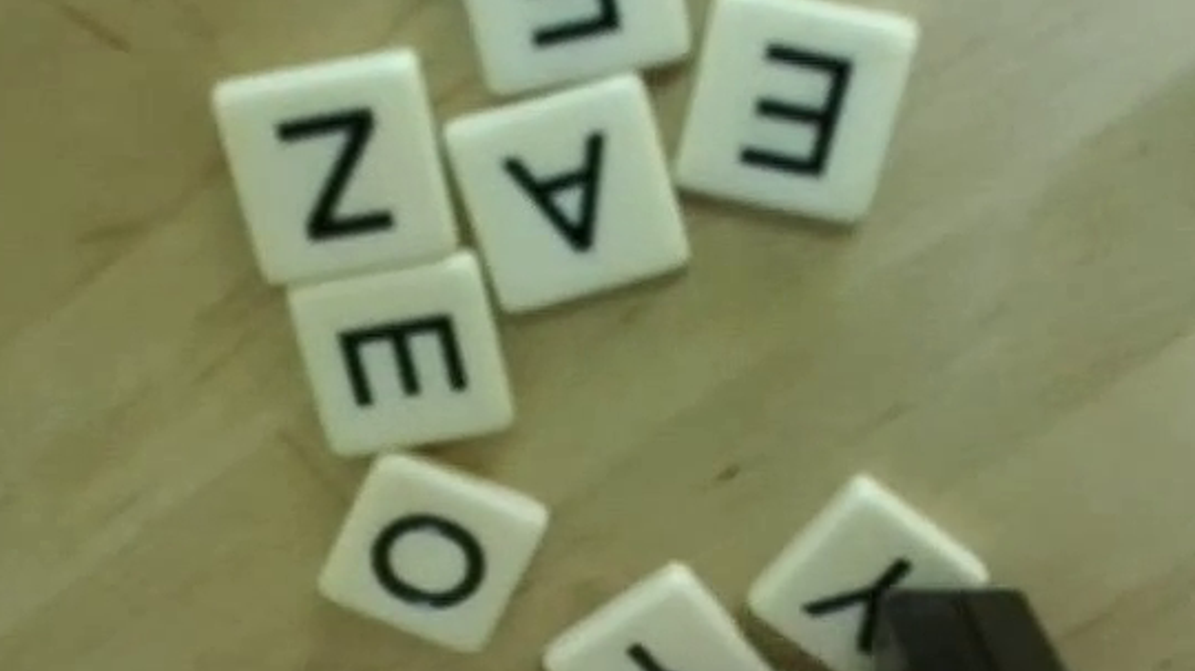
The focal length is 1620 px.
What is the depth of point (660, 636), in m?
0.17
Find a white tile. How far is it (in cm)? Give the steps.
Position in the image: (804, 58)
Endpoints: (769, 206), (821, 0)
Size in the image = √((821 − 769)² + (206 − 0)²) = 212 px
Actual size ≈ 1.9 cm
Distance from the camera = focal length × actual size / size in the image = 1620 × 1.9 / 212 = 14.5 cm
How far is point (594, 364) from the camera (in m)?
0.16
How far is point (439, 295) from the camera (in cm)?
15.4
